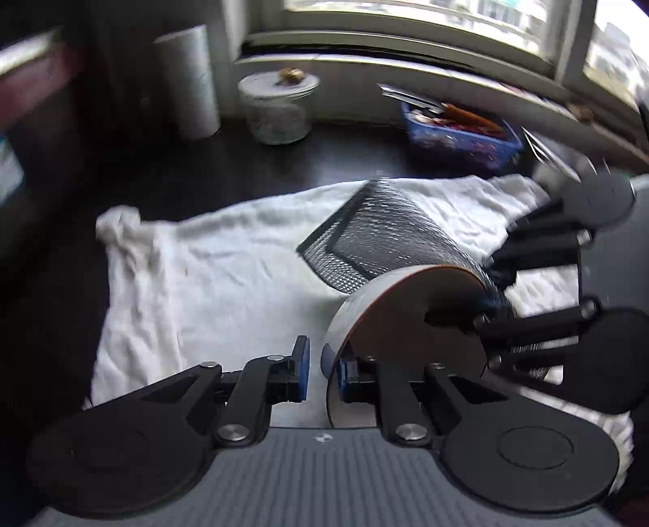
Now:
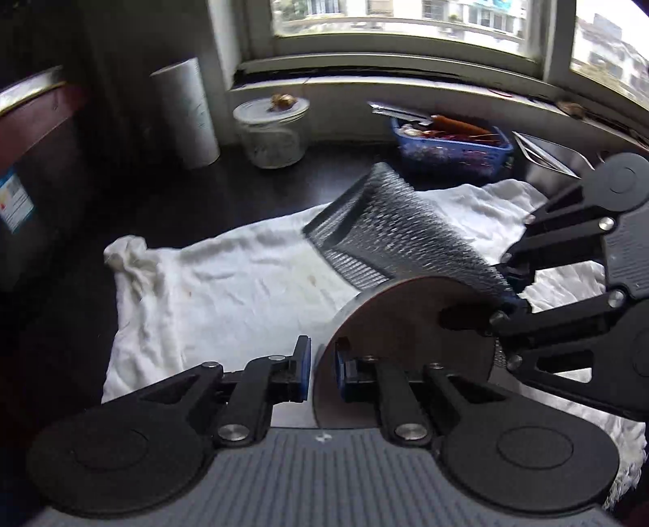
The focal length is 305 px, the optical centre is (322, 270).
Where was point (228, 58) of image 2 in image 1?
[236, 28]
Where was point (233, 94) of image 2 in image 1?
[239, 65]
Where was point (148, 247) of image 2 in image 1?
[143, 220]
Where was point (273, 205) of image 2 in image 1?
[275, 182]
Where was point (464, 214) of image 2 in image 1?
[470, 206]
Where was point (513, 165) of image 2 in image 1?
[520, 162]
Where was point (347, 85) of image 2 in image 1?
[358, 65]
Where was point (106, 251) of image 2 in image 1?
[98, 225]
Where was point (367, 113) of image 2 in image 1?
[377, 94]
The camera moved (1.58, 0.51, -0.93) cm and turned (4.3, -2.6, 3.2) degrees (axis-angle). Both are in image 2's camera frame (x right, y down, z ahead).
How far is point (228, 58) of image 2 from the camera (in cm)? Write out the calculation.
Match in image 1: (236, 28)
Lens distortion: too large to triangulate
Estimated depth: about 39.8 cm
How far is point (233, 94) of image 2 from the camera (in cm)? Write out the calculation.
Match in image 1: (239, 65)
Lens distortion: too large to triangulate
Estimated depth: about 42.2 cm
